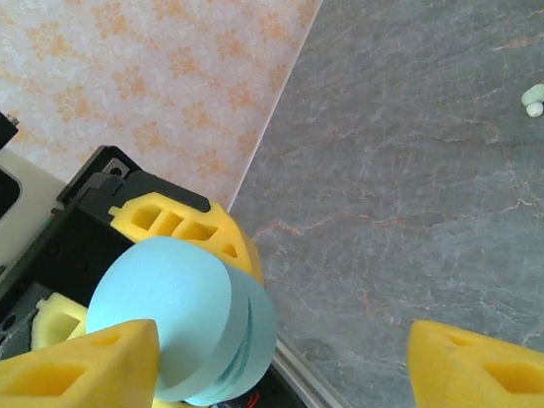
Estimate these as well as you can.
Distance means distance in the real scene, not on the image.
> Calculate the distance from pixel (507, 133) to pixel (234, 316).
Roughly 34.2 cm in a straight line.
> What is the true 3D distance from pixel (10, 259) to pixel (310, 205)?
Around 39.5 cm, point to point.
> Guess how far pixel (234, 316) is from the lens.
Estimated at 9.9 cm.
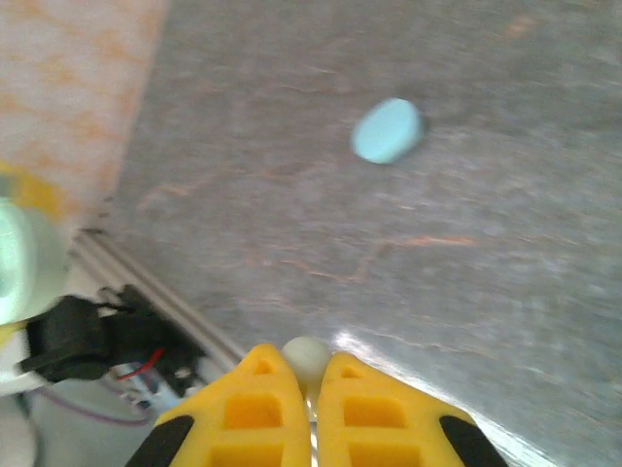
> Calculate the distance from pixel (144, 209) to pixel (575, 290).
Roughly 54.2 cm in a straight line.
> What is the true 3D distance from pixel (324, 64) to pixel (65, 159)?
Around 50.7 cm, point to point.
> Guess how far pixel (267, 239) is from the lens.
Estimated at 41.6 cm.
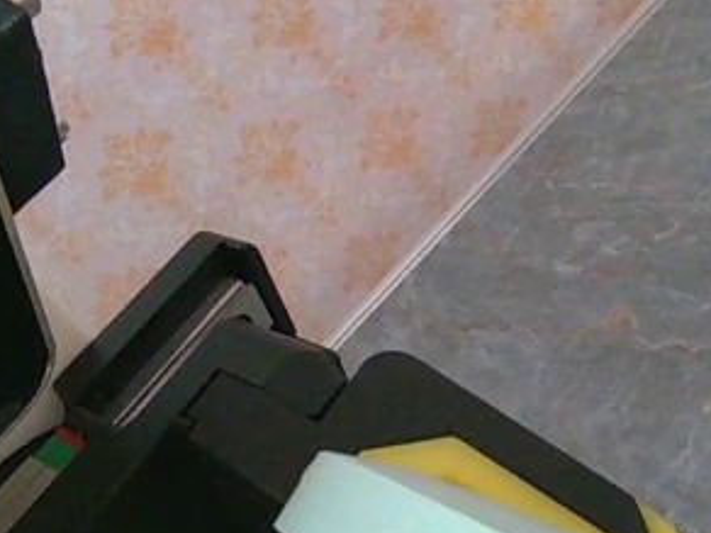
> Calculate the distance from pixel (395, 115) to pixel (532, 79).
Roughly 11.8 cm in a straight line.
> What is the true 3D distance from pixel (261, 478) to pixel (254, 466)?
Around 0.2 cm, point to point.
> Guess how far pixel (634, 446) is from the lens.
Estimated at 44.2 cm.
